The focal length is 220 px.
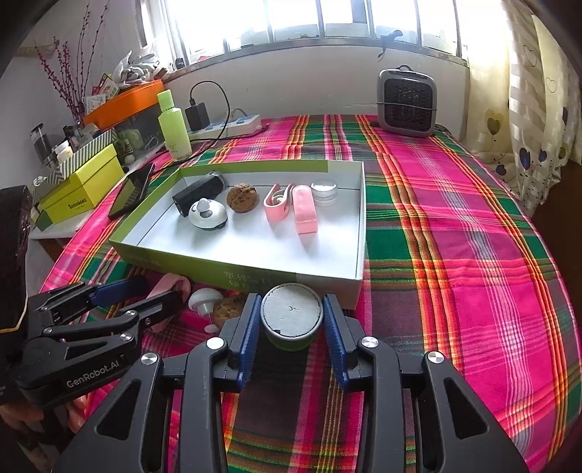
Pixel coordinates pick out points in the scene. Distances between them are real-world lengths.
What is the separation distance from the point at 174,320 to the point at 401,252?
192 millimetres

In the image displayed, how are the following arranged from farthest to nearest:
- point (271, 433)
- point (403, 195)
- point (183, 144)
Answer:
point (183, 144) → point (403, 195) → point (271, 433)

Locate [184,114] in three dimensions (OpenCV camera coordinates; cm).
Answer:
(-34.2, -42.3, 58.5)

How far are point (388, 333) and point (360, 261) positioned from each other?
2.07 inches

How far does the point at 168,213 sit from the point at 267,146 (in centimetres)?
19.8

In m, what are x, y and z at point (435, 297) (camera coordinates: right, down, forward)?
(0.108, 0.039, 0.135)

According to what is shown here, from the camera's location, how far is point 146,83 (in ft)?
1.350

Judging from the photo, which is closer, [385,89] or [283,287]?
[283,287]

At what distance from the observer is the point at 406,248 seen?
171mm

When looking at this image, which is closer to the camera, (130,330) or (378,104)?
(130,330)

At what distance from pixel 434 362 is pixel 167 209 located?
0.308m

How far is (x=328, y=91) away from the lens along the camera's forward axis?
1.669 ft

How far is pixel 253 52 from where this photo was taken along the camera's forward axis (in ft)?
1.476

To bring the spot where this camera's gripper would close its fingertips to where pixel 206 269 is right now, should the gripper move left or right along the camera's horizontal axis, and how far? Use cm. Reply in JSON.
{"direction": "left", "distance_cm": 5.9}

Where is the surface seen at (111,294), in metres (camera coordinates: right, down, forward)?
(-0.149, 0.042, 0.141)

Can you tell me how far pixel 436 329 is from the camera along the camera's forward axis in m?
0.119

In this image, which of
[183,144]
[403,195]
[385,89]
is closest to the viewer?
[403,195]

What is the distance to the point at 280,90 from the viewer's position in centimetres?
52.6

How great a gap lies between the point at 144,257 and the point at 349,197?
0.209 metres

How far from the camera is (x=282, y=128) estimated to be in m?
0.436

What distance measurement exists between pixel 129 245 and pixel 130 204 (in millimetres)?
174

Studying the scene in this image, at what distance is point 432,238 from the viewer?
17.3 centimetres

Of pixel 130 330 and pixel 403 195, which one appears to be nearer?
pixel 130 330

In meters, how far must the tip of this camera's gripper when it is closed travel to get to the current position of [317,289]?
0.018

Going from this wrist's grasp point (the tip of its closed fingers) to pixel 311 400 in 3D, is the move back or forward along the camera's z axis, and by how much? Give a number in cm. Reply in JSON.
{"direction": "back", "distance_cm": 2.4}

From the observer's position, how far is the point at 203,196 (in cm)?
24.5

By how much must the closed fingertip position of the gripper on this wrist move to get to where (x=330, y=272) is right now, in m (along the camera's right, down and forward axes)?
(0.030, -0.015, 0.035)
